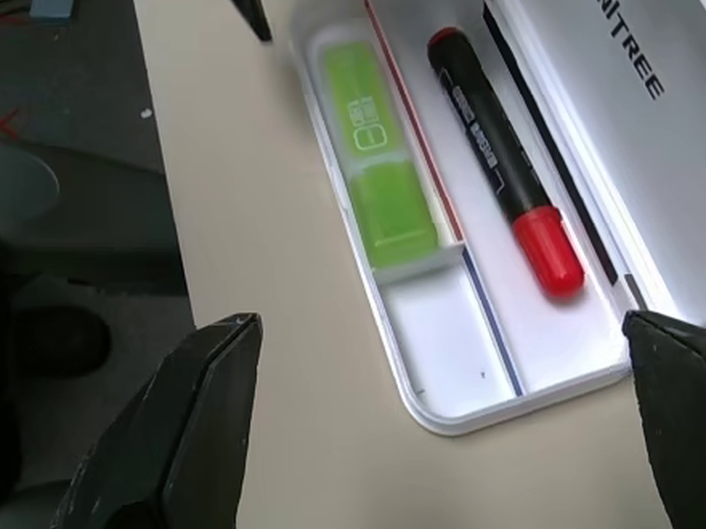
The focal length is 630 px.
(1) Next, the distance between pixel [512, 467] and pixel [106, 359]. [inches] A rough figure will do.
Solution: 37 in.
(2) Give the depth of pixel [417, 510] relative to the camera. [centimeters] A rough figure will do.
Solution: 21 cm.
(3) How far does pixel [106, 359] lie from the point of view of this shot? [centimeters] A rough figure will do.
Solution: 104 cm.
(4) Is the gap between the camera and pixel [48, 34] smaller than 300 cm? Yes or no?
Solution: Yes.
